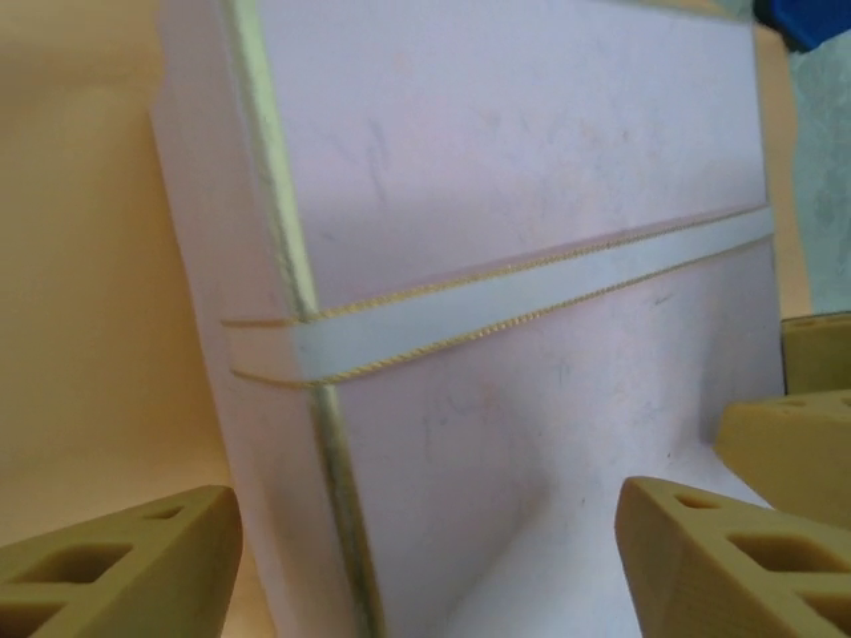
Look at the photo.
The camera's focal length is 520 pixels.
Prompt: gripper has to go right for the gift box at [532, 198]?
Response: Yes

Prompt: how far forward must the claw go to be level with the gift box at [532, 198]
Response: Around 2.6 cm

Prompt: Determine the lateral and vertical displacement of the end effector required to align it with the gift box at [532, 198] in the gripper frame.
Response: 2.0 cm to the right, 4.9 cm up

